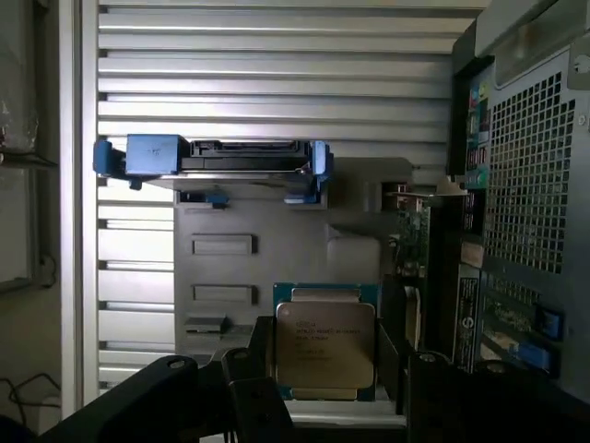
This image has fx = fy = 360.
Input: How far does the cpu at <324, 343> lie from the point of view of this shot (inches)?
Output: 5.4
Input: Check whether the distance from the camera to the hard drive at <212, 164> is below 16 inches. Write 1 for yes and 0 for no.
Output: 1
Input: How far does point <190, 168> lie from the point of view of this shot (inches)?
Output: 7.2
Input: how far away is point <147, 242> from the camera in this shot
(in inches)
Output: 13.6
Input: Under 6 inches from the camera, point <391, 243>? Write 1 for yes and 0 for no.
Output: 0
